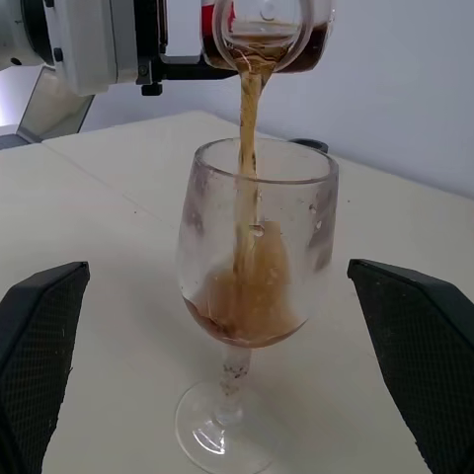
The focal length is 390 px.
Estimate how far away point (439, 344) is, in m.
0.07
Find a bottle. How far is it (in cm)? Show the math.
Position in the image: (298, 25)
Edges: (201, 36), (328, 36)
Size in pixels = 328 − 201 = 127 px
True size ≈ 5.6 cm
Depth = focal length × true size / size in pixels = 390 × 5.6 / 127 = 17.2 cm
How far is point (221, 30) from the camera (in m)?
0.17
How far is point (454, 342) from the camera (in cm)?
6.5
